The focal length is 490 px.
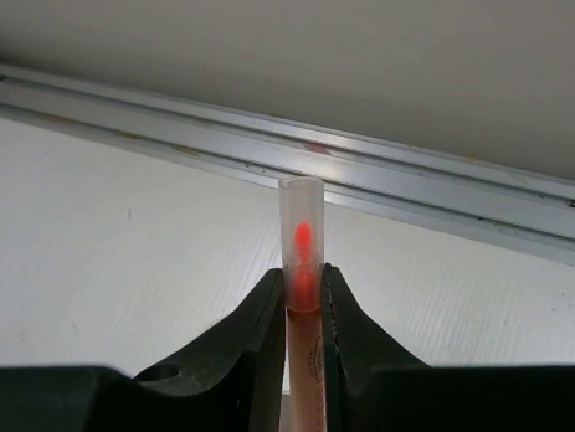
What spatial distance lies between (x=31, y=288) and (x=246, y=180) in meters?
0.184

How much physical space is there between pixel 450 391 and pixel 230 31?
348 millimetres

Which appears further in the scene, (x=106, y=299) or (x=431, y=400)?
(x=106, y=299)

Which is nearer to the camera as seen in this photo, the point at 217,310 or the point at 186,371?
the point at 186,371

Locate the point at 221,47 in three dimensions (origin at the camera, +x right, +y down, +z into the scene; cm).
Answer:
(-4.8, -12.5, 36.8)

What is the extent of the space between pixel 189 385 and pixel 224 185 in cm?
32.3

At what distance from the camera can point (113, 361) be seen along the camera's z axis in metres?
0.352

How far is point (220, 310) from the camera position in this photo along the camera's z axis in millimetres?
349

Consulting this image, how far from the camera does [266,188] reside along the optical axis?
37.6cm

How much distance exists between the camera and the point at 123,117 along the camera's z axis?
0.451 m

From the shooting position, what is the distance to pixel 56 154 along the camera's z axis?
431 mm

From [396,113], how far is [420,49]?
73mm

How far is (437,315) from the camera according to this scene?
0.315 meters

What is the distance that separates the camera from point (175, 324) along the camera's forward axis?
352mm

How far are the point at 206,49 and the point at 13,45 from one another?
230mm

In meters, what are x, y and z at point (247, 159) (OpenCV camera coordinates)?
(-0.032, -0.047, 0.409)

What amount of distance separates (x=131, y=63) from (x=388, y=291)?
29.3 centimetres

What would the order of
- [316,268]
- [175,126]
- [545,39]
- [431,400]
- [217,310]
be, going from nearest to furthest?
[431,400]
[316,268]
[545,39]
[217,310]
[175,126]

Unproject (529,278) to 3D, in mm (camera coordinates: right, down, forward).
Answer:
(159, 41, 310)

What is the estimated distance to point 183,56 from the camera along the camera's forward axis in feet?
1.302

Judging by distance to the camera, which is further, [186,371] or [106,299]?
[106,299]

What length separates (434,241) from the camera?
1.093 ft

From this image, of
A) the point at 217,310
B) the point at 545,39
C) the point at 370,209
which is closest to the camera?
the point at 545,39
